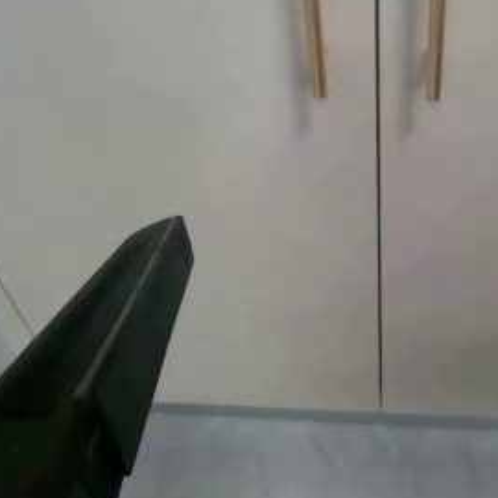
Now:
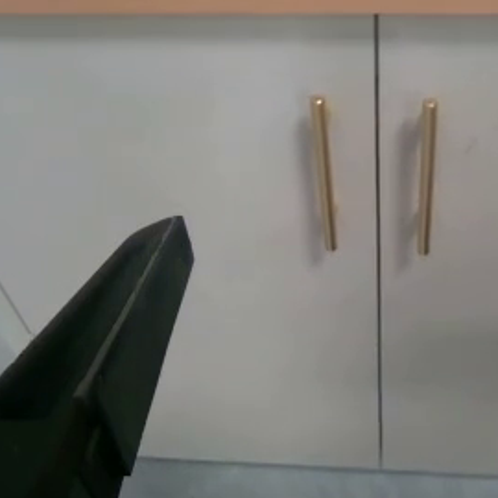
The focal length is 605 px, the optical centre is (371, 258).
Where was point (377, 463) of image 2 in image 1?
[377, 406]
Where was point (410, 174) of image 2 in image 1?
out of view
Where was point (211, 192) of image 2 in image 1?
[175, 28]
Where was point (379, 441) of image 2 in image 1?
[379, 376]
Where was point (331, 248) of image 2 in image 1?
[320, 95]
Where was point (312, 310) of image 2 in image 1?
[300, 197]
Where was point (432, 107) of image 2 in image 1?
out of view
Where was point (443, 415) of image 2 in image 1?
[453, 341]
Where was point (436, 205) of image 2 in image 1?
[447, 42]
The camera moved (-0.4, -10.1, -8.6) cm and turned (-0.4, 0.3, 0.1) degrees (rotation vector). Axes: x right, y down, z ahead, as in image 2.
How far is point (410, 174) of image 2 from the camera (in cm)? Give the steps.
In image 1: out of view, so can't triangulate
Depth ≈ 45.5 cm
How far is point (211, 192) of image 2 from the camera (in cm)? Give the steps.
In image 1: (175, 28)
Lens distortion: small
Corrected for the turn = (175, 28) rotated by (0.4, -0.3, -0.1) degrees = (171, 23)
Shift in y = 23 − 192 = -169 px
Pixels from centre = 23 − 258 = -235 px
Depth = (focal length × move down − pixels from centre × move ahead) ÷ shift = (605 × (-10.1) − (-235) × (-8.6)) ÷ (-169) = (-6110.5 − 2021) ÷ (-169) = -8131.5 ÷ (-169) = 48.1 cm
